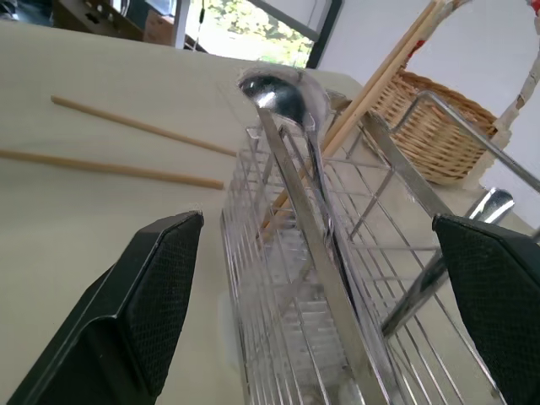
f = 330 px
1. When you look at this picture and think about how far things are from the camera, which would you say is nearer, pixel <264, 332> or pixel <189, 144>?
Pixel <264, 332>
2. When you look at this picture and think about how far things are from the camera, which would you say is nearer, pixel <272, 93> or pixel <247, 378>?
Pixel <272, 93>
3. When you look at this picture and think about how far things are from the camera, which would you say is nearer, pixel <354, 320> or pixel <526, 374>?
Pixel <526, 374>
4. distance camera pixel <472, 291>
8.2 cm
5. Taking depth into account, what's the distance between pixel <526, 374> and pixel <354, 320>?
4.2 cm
